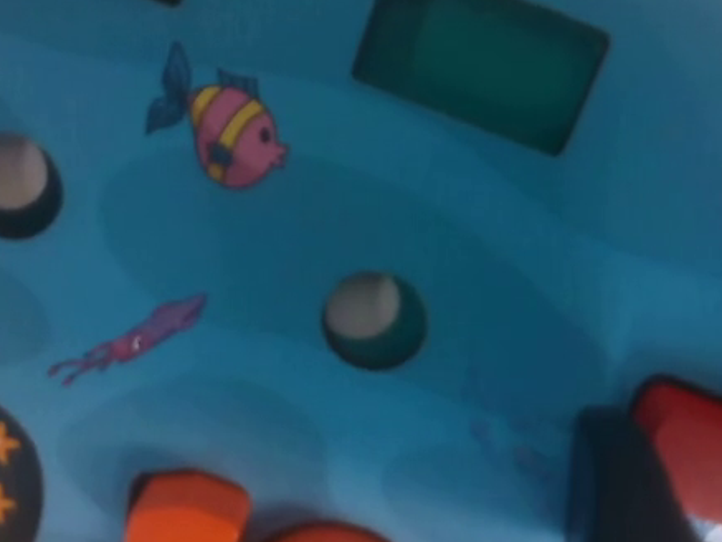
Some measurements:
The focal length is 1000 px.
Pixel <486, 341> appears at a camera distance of 12.6 centimetres.
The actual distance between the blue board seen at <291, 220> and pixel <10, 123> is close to 3.6 centimetres.
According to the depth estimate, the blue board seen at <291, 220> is 12.4 centimetres from the camera.
